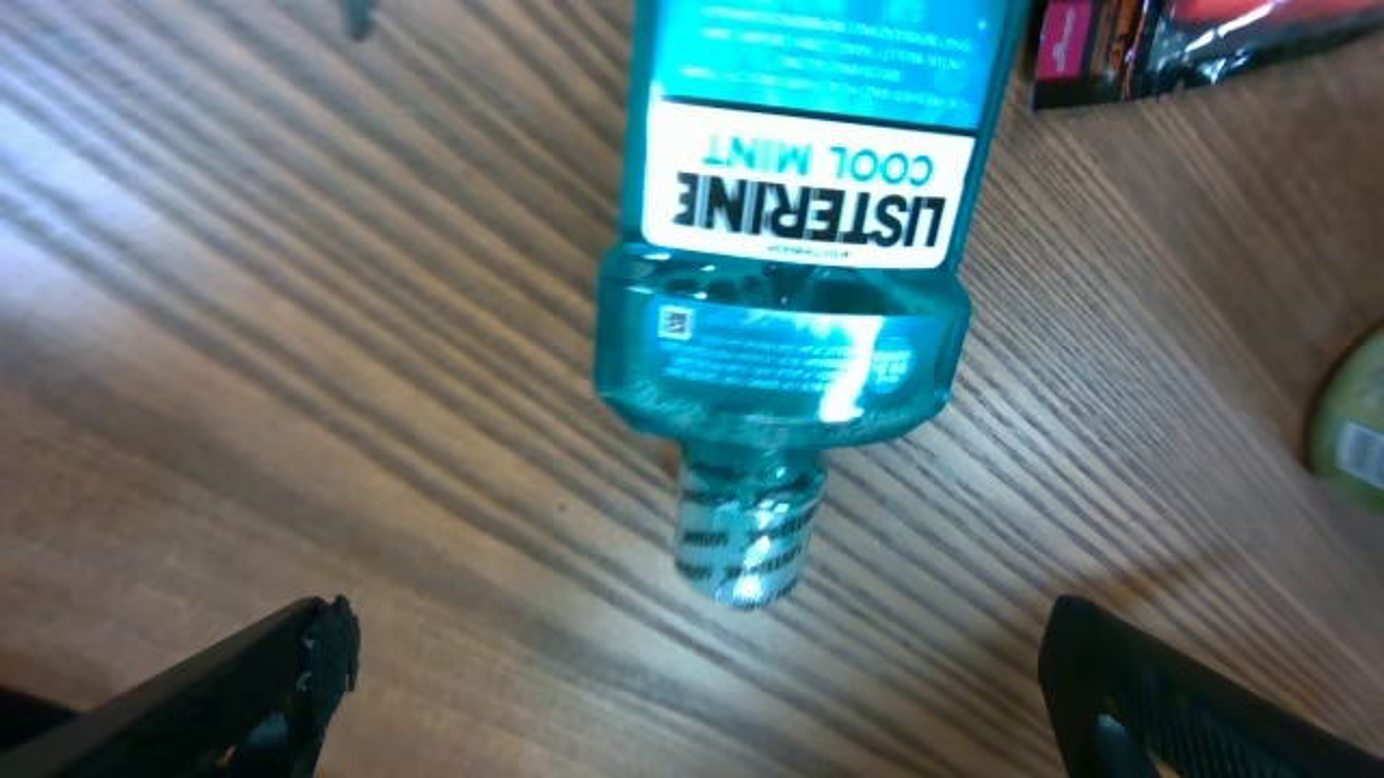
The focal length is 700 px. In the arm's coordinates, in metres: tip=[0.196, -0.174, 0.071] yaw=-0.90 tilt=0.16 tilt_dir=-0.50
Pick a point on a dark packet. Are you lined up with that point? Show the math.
Dark packet: at (1127, 50)
Where the gripper would land: (638, 397)
Gap right in the picture ≈ 0.106 m
Gap up in the picture ≈ 0.079 m
Picture right, in the arm's axes = (cos(yaw), sin(yaw)) = (cos(-0.90), sin(-0.90)) = (0.622, -0.783)
Picture up, in the arm's axes = (-sin(yaw), cos(yaw)) = (0.783, 0.622)
Move = gap right × picture right + gap up × picture up = 0.106 × (0.622, -0.783) + 0.079 × (0.783, 0.622) = (0.128, -0.034) m
Target = tip + move = (0.196, -0.174) + (0.128, -0.034) = (0.324, -0.208) m
Distance to move = √(0.128² + (-0.034)²) = 0.132 m
Lined up (within 0.02 m)? 0.132 ≥ 0.02, so no
